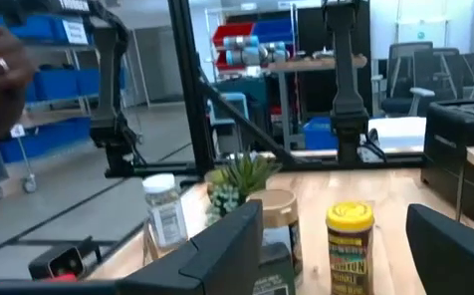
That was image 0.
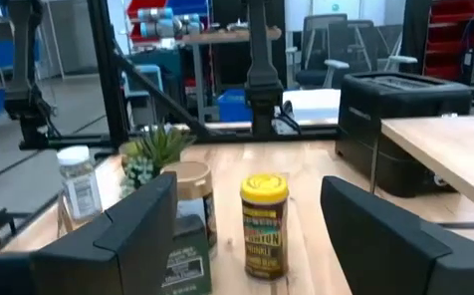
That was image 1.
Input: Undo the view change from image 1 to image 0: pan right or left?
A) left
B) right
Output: B
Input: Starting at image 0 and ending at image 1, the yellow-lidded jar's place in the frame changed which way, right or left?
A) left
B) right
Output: A
